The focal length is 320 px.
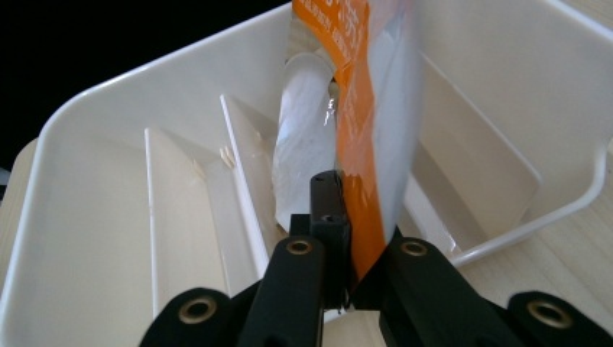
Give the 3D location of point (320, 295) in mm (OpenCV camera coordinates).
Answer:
(3, 22, 57)

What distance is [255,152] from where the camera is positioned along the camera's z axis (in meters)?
0.193

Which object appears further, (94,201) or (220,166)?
(220,166)

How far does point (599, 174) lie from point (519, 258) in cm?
5.8

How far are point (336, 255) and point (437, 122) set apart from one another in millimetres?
130

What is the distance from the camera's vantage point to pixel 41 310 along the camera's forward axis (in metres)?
0.116

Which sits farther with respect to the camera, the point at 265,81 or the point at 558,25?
the point at 265,81

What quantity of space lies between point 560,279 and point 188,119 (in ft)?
0.721

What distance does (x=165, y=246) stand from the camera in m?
0.149

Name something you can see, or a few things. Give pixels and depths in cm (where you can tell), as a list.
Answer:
- pouch (362, 109)
- tray (109, 94): 17.0 cm

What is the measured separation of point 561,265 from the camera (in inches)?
6.06

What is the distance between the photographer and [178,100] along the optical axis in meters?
0.185

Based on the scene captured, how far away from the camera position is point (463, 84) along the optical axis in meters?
0.185

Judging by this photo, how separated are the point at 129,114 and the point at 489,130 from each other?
0.622 ft

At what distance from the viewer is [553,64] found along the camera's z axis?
13.0 centimetres

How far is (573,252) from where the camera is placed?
0.156 meters

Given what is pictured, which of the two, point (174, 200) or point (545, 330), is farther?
point (174, 200)

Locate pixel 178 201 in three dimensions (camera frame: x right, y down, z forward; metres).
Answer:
(-0.074, 0.016, 0.182)
